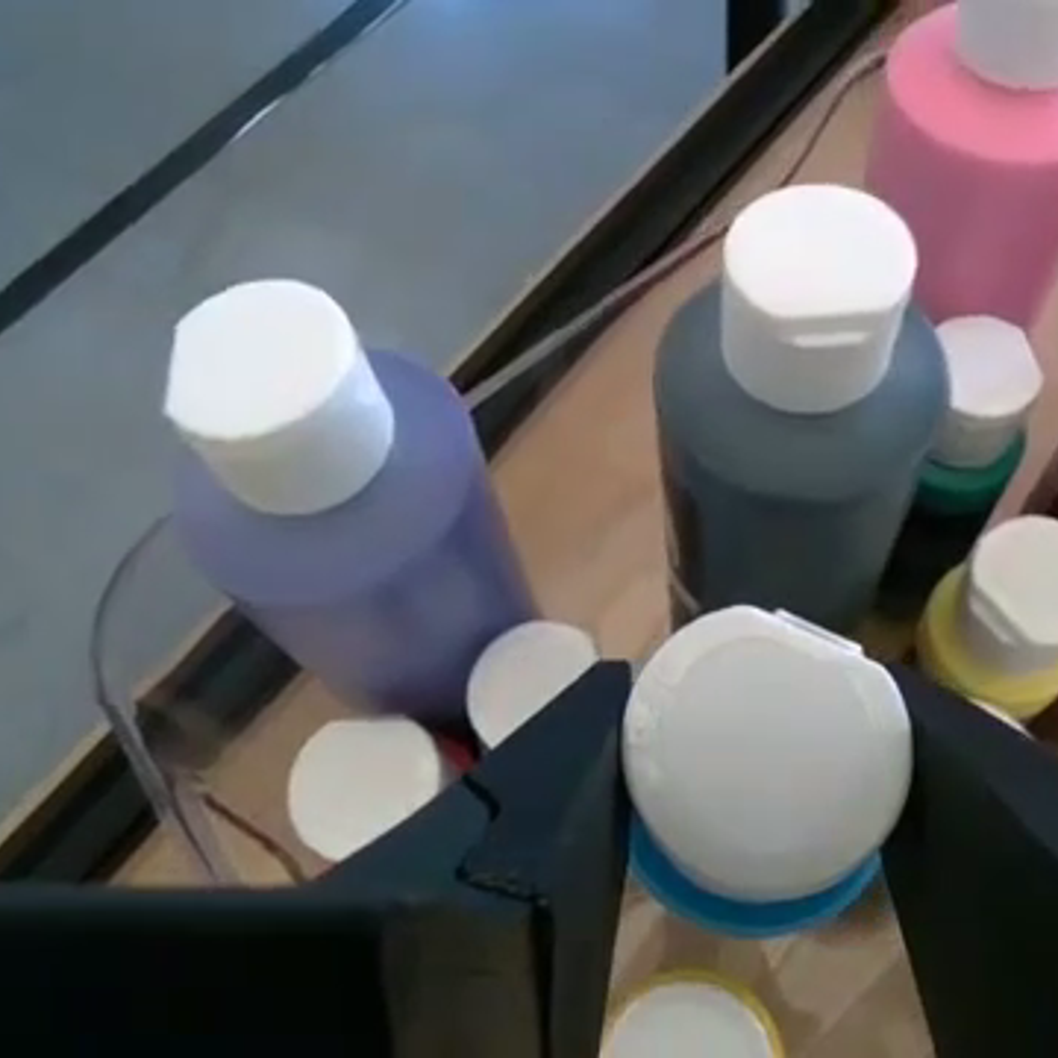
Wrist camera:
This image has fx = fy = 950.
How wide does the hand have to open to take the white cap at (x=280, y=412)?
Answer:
0.025 metres
